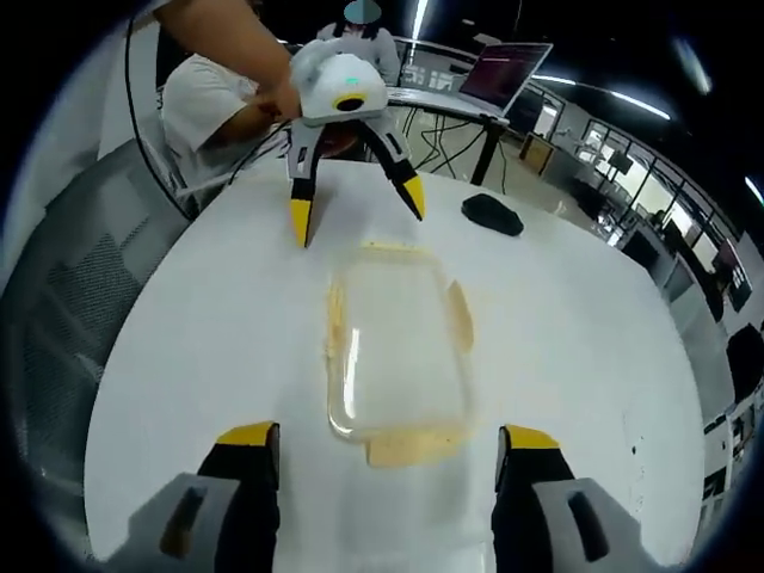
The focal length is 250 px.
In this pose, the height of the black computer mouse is 0.033 m.
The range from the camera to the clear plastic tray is 0.199 m.
